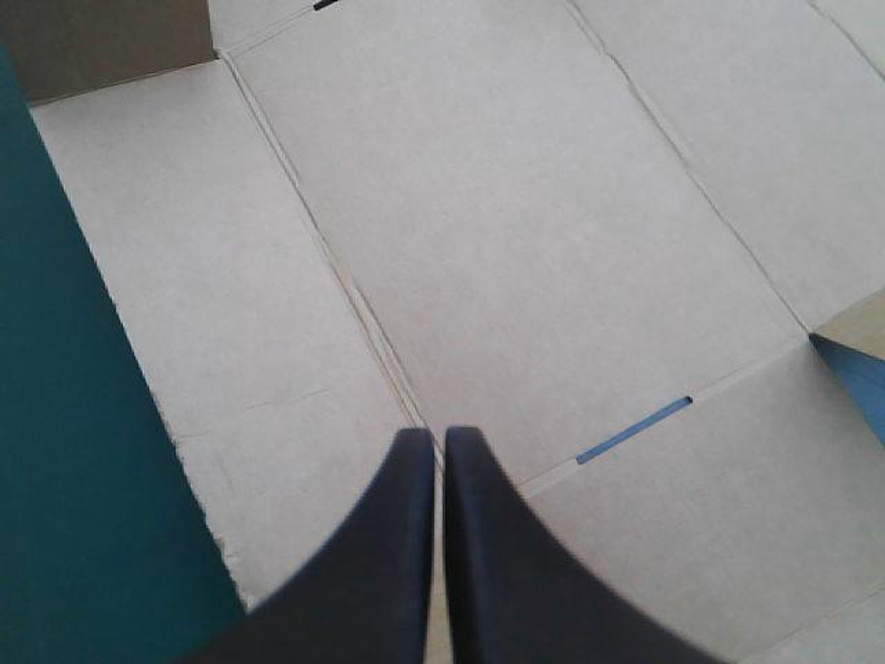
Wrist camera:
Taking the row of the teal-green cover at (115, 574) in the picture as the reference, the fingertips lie above it.
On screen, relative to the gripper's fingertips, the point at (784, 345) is higher.
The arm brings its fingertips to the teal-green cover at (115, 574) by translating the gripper 14.7cm to the left, 15.9cm down and 15.1cm forward.
